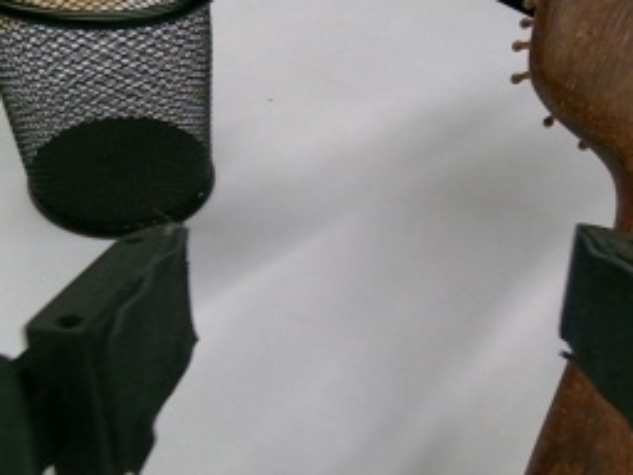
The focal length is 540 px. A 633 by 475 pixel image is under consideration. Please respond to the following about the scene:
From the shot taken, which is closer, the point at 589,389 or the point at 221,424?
the point at 589,389

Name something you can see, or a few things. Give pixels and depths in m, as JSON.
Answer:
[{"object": "brush handle", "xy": [587, 466], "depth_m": 0.111}, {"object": "cup", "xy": [110, 97], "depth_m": 0.189}]

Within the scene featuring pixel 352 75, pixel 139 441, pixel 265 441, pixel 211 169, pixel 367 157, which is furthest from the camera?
pixel 352 75

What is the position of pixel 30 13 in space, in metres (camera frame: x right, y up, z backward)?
(-0.085, 0.067, -0.165)

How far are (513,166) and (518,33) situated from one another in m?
0.197

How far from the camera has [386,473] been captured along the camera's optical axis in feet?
0.573

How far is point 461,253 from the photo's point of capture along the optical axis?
0.255m

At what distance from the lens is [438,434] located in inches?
7.36

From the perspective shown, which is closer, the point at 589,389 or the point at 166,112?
the point at 589,389

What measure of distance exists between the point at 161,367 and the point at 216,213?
0.170 meters

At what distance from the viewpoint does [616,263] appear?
8.0 cm

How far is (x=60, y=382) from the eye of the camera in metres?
0.068

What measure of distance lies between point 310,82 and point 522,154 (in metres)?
0.140

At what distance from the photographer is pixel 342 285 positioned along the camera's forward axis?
9.07 inches

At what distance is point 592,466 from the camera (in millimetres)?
111

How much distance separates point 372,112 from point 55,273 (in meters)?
0.202

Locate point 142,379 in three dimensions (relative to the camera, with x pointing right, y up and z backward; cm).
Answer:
(-2.5, -2.1, -7.8)

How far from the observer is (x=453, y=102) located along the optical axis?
0.355 metres
